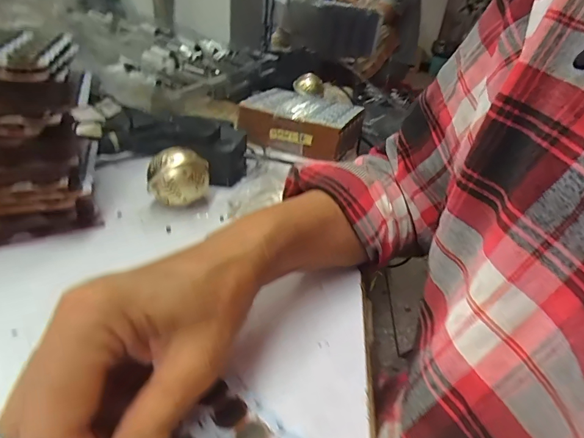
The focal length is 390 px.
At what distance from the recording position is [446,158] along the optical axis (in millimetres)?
288

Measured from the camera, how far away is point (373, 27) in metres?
1.248

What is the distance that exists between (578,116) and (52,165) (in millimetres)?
353

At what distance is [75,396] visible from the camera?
155 millimetres

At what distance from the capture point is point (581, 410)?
14.7 cm

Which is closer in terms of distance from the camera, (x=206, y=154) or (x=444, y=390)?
(x=444, y=390)

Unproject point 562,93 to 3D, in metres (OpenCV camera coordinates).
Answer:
(0.131, -0.061, 0.178)

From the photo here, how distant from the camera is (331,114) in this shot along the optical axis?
1.728 feet

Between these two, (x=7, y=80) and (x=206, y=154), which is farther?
(x=206, y=154)

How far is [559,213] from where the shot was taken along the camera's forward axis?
0.171 m

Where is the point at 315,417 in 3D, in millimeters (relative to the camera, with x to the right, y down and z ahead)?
(13, 110, 214)

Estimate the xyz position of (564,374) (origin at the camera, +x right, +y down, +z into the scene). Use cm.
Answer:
(11.9, 6.8, 16.0)

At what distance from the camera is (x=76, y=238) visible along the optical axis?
0.342 metres

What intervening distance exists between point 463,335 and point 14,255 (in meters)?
0.328

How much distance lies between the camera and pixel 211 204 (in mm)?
401

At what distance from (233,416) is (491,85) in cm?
24.2

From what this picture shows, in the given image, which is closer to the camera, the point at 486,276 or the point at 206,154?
the point at 486,276

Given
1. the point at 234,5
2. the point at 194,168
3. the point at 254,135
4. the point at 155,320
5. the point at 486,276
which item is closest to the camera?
the point at 155,320

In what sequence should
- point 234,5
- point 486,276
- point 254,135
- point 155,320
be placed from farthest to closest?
1. point 234,5
2. point 254,135
3. point 486,276
4. point 155,320

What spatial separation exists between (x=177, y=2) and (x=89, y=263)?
90.7 cm

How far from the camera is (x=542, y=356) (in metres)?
0.173

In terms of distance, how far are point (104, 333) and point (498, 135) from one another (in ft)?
0.709

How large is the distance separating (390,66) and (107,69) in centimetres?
207.1
